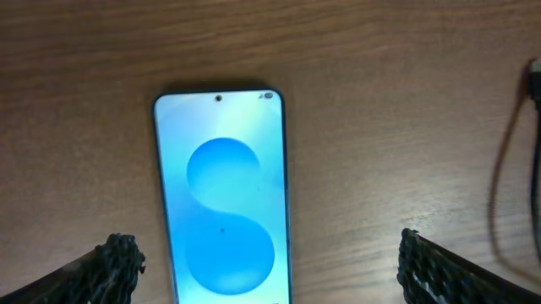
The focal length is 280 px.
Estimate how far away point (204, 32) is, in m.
0.160
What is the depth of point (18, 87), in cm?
15.4
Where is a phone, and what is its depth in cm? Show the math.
Pixel: (221, 127)
Edges: (164, 200), (286, 195)
Apparent span = sqrt((286 - 164)**2 + (200 - 195)**2) = 122 px
True span ~ 7.5 cm
Distance from the camera = focal length * true span / apparent span = 280 * 7.5 / 122 = 17.2 cm
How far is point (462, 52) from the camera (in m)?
0.178
